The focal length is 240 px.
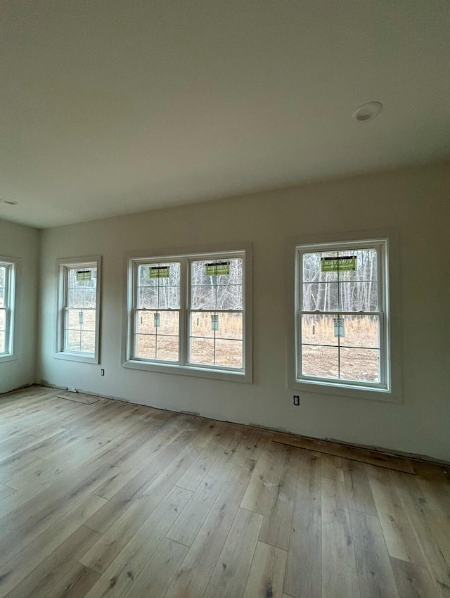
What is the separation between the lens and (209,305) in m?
3.19

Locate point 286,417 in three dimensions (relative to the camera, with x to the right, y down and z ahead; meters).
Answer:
(0.70, 1.35, 2.70)

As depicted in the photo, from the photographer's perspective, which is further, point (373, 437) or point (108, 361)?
point (108, 361)

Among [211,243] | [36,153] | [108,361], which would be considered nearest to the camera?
[36,153]

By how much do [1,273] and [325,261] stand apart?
503 cm

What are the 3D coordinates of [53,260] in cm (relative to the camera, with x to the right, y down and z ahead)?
(-303, -68, 421)

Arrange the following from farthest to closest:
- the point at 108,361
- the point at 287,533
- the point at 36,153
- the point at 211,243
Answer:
1. the point at 108,361
2. the point at 211,243
3. the point at 36,153
4. the point at 287,533

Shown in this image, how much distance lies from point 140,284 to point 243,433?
2504 mm

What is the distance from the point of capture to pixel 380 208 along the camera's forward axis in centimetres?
244

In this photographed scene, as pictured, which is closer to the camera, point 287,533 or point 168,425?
point 287,533

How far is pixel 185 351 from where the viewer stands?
3266 mm

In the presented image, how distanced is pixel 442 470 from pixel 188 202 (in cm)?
387

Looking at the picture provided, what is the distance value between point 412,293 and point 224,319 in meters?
2.03

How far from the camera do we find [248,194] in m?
2.93

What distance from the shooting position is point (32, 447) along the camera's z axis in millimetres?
2375

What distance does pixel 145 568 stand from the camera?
50.4 inches

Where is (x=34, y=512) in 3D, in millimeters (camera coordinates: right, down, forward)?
(-1311, 1465, 1630)

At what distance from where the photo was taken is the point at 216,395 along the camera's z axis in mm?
3010

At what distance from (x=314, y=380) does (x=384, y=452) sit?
0.90m

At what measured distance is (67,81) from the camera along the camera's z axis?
4.66 feet

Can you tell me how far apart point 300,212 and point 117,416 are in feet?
11.1

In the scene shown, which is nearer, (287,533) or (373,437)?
(287,533)

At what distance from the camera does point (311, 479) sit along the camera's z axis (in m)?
2.00
